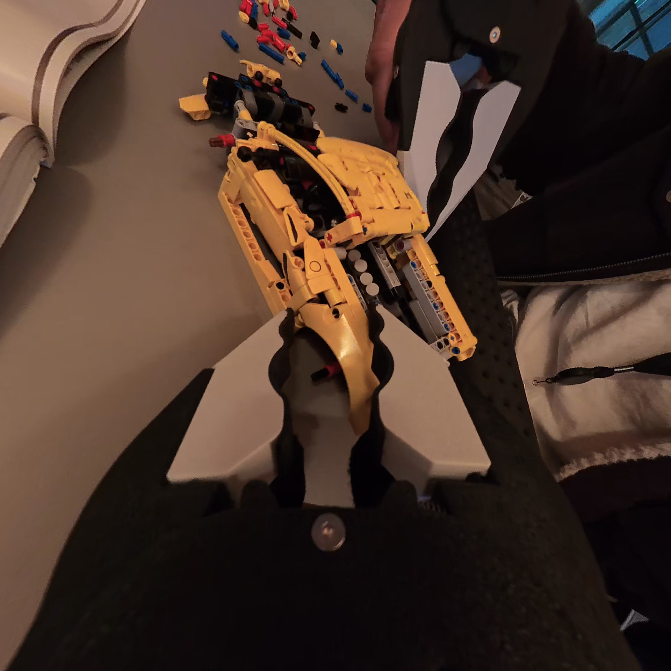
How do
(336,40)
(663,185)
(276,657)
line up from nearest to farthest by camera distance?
1. (276,657)
2. (663,185)
3. (336,40)

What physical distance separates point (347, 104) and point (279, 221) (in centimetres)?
26.7

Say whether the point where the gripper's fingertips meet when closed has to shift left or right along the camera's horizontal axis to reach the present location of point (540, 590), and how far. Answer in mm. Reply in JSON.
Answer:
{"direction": "right", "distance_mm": 31}

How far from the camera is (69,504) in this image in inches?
3.87

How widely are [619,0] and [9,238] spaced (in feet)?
23.594

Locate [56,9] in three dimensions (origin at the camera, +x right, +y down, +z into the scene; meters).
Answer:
(-0.140, -0.164, 0.141)

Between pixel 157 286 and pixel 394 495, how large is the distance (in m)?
0.141

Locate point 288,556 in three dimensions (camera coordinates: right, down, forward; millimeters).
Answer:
(-8, 37, 47)

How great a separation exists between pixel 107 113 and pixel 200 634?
229mm

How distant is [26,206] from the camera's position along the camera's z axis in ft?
0.398

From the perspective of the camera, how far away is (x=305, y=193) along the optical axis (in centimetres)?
16.1

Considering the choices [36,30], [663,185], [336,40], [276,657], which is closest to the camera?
[276,657]

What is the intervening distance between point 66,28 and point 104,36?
33 millimetres

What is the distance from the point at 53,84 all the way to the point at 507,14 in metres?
0.215

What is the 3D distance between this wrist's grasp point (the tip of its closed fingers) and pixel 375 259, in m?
0.048

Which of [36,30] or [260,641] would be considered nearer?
[260,641]

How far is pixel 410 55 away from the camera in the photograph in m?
0.147

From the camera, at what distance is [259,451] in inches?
2.63

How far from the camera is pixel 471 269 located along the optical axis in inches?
11.81

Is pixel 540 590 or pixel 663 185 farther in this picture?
pixel 663 185

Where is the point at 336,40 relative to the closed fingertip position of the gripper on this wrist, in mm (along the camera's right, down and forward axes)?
(1, -366, 210)

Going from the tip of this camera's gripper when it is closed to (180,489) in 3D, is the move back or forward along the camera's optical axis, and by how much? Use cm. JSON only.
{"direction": "back", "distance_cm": 9.3}

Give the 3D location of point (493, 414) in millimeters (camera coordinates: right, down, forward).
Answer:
(43, 22, 77)

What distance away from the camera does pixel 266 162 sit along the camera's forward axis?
0.160m

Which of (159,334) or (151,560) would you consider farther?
(159,334)

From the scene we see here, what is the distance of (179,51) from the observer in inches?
7.98

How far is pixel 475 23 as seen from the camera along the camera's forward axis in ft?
0.467
